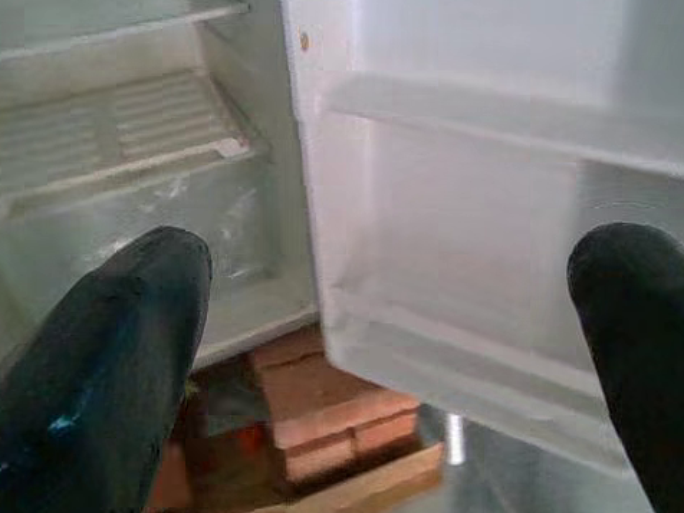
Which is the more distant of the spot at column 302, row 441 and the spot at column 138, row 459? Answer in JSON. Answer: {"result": "spot at column 302, row 441"}
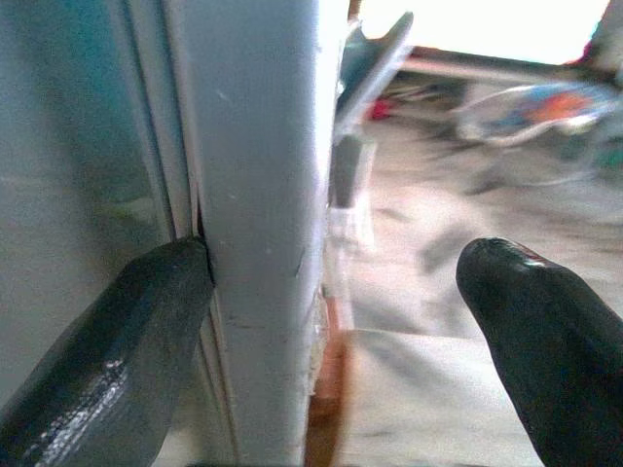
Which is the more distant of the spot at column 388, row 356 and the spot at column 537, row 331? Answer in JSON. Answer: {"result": "spot at column 388, row 356"}
